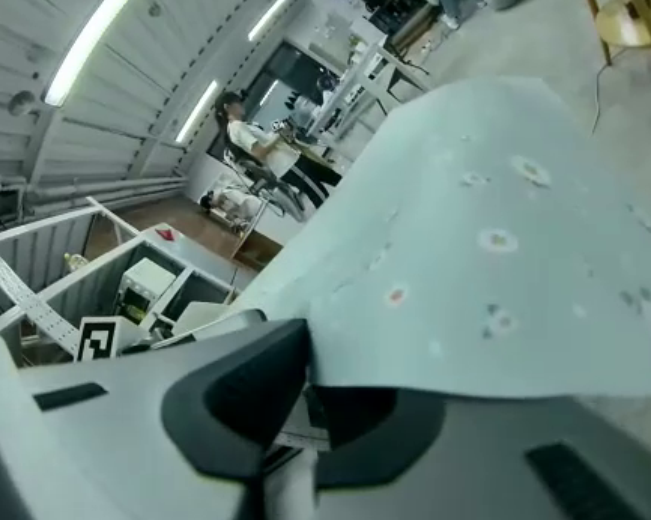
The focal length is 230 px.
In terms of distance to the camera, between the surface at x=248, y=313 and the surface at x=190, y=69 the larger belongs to the surface at x=190, y=69.
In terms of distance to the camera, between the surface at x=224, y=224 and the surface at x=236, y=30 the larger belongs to the surface at x=224, y=224.
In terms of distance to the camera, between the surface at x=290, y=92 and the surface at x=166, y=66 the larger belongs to the surface at x=290, y=92.
